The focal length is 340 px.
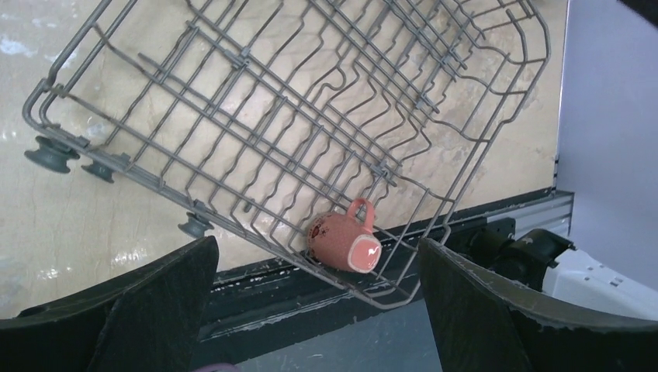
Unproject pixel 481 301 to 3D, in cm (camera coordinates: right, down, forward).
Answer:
(3.8, 2.9, 8.5)

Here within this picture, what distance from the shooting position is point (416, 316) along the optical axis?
22.20 inches

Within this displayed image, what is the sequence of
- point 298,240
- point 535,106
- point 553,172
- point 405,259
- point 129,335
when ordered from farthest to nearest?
point 553,172
point 535,106
point 405,259
point 298,240
point 129,335

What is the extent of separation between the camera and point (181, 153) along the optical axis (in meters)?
0.366

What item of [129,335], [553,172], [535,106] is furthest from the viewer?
[553,172]

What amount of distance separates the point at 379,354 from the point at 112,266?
407 millimetres

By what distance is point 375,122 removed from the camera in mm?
472

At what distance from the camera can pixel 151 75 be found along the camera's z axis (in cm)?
33.7

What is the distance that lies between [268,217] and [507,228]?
1.540 feet

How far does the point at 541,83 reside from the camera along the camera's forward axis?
62.2 cm

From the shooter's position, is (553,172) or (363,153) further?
(553,172)

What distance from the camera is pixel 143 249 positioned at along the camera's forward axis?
0.366 metres

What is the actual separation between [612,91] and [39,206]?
0.894m

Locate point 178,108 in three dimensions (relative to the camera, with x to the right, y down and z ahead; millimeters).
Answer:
(-166, -85, 358)

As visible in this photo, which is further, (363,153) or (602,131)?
(602,131)

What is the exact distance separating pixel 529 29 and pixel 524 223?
361 millimetres

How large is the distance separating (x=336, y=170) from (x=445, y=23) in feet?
0.911

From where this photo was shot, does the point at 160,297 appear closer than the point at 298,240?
Yes

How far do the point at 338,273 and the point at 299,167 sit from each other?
0.540 feet

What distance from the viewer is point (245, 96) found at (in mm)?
387

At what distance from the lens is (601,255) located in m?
0.684

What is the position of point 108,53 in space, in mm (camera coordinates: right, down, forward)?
(-220, -130, 323)

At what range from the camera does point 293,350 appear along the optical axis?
466mm
